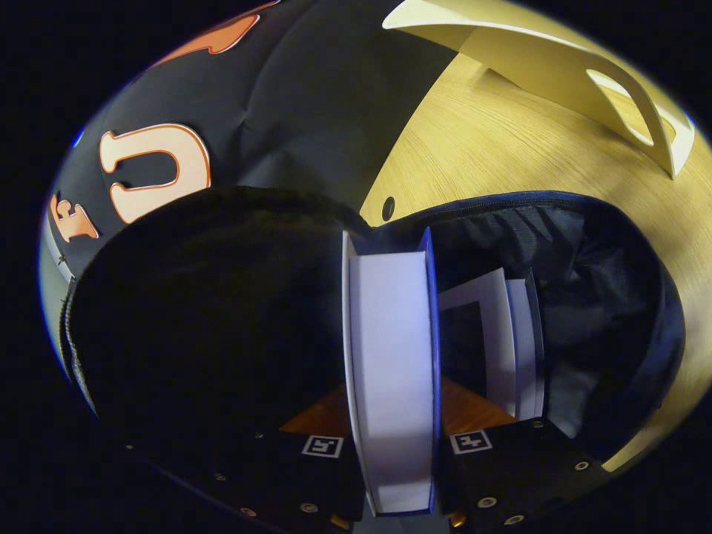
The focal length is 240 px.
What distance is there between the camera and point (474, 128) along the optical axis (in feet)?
0.784

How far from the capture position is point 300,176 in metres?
0.455

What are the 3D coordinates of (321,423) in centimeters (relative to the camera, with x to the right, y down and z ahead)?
(-1.8, 7.7, 8.2)

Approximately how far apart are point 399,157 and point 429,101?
14.9cm

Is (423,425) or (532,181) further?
(532,181)

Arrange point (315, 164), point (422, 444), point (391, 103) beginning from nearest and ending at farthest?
point (422, 444) → point (391, 103) → point (315, 164)

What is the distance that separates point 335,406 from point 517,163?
28.8cm

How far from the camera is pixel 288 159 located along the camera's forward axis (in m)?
0.408

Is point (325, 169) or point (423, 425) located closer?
point (423, 425)

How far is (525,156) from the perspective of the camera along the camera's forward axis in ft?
0.574

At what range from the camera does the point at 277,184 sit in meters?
0.454

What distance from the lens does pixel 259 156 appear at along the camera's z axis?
15.00 inches

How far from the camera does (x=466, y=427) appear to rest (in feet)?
0.215

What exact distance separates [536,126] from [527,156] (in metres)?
0.047

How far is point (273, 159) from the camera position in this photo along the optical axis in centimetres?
39.8

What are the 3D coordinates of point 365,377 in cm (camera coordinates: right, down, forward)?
(0.3, 5.0, 8.6)

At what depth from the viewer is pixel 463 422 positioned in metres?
0.070

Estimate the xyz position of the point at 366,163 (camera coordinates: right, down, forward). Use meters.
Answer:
(0.017, -0.255, 0.471)

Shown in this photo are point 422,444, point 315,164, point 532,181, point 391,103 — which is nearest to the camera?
point 422,444

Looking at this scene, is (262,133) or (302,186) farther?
(302,186)

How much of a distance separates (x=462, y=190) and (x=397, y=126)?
241mm

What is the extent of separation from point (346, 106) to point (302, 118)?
0.262ft

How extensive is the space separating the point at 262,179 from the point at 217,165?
10.6 centimetres
